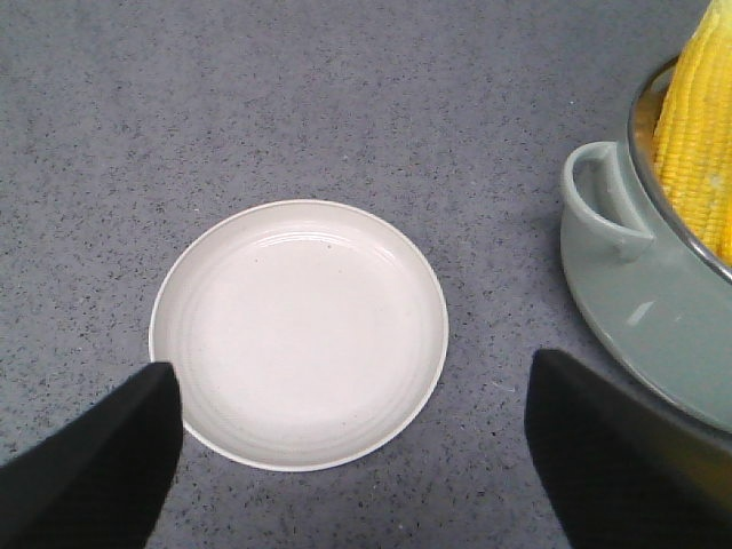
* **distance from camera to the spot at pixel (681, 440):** 0.08 m
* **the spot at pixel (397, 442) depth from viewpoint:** 0.36 m
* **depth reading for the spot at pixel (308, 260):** 0.42 m
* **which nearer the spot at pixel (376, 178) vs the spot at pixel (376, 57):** the spot at pixel (376, 178)
